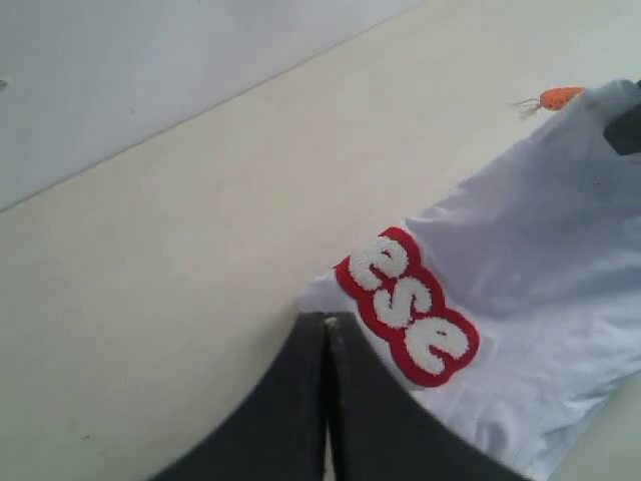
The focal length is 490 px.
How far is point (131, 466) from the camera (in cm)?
36.2
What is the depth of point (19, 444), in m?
0.369
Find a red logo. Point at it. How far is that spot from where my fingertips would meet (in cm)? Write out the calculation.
Where the fingertips would meet: at (325, 349), depth ≈ 12.0 cm
Red logo: at (433, 341), depth ≈ 39.0 cm
Forward = object depth - fingertip depth = 39.0 - 12.0 = 27.0 cm
Right of the fingertips ≈ 8.9 cm
Down from the fingertips ≈ 6.5 cm
Total distance = √(forward² + right² + down²) = √(27.0² + 8.9² + 6.5²) = 29.2 cm
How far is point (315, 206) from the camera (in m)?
0.475
